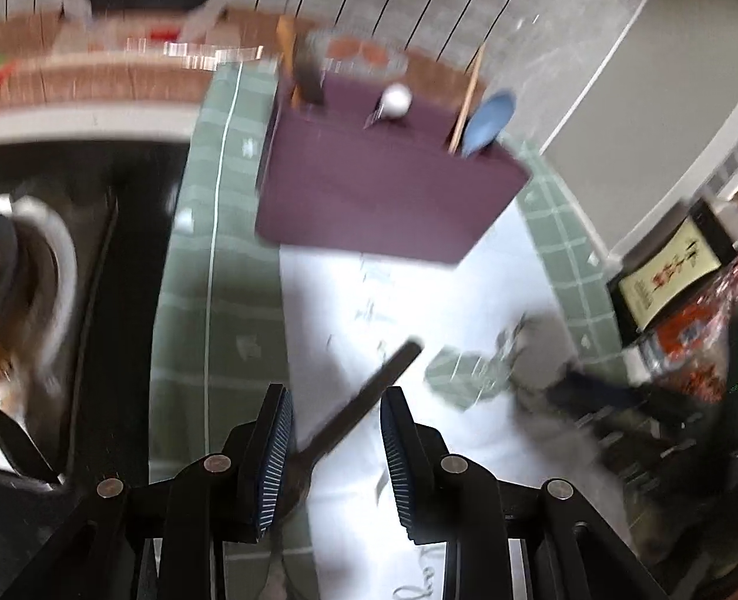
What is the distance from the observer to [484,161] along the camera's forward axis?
21.9cm

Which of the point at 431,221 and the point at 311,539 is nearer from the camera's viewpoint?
the point at 311,539

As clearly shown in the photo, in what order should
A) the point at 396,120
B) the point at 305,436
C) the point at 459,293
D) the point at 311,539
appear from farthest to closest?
the point at 459,293 → the point at 396,120 → the point at 305,436 → the point at 311,539

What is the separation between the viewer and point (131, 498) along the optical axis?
0.057 metres

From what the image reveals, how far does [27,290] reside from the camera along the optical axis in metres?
0.137

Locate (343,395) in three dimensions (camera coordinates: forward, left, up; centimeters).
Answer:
(20.9, 1.5, -5.7)

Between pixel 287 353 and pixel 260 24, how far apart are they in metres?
0.309

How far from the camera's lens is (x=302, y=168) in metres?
0.197

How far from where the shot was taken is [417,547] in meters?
0.171

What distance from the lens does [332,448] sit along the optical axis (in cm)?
18.7

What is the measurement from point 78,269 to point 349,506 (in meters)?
0.210

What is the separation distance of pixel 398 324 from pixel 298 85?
0.180 m

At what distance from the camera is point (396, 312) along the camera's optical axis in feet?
0.857

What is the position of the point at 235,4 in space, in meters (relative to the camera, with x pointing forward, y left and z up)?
(0.237, 0.116, 0.280)

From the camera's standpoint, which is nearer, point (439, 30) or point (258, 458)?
point (258, 458)

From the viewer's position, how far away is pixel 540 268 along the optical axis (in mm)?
384

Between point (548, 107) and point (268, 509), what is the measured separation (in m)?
0.537
